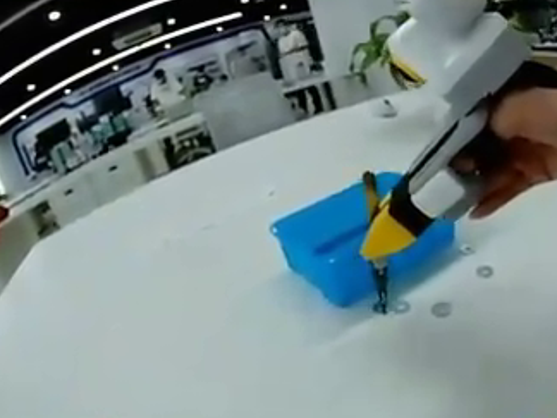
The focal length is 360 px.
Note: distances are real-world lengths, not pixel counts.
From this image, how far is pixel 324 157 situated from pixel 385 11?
2.65m

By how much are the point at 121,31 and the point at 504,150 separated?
5592 mm

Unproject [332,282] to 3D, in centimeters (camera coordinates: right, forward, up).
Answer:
(4.6, 30.1, -6.3)

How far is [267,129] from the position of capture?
70.62 inches

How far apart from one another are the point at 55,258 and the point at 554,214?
0.96 meters

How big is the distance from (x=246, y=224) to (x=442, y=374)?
15.16 inches

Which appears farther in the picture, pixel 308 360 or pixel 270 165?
pixel 270 165

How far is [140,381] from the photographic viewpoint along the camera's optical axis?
301mm

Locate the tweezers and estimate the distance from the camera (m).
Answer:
(380, 289), 0.277 m

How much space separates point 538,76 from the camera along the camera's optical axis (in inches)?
6.60

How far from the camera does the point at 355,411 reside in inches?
8.30

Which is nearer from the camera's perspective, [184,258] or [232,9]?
[184,258]

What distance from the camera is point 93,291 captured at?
1.698 feet

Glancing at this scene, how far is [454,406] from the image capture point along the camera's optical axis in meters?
0.19

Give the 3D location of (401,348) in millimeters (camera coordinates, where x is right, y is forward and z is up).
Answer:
(93, 248, -104)

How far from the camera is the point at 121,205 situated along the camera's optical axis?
0.95 metres

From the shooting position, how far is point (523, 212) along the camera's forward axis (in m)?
0.35

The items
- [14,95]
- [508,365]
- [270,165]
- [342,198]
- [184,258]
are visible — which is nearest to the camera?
[508,365]
